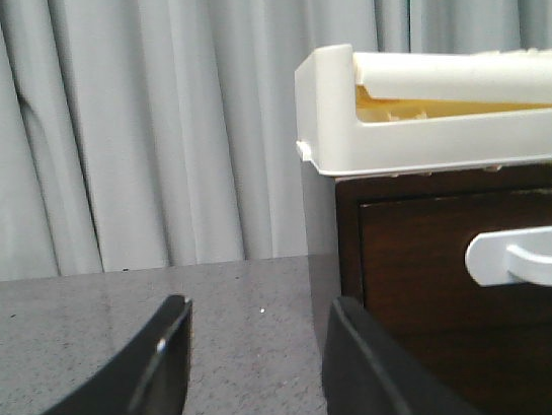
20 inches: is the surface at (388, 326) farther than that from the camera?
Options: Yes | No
No

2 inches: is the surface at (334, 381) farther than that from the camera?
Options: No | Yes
Yes

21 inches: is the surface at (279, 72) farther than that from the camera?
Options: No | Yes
Yes

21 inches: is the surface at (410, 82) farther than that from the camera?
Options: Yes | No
No

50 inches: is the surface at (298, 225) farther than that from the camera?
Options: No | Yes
No

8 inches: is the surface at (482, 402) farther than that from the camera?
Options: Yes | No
Yes

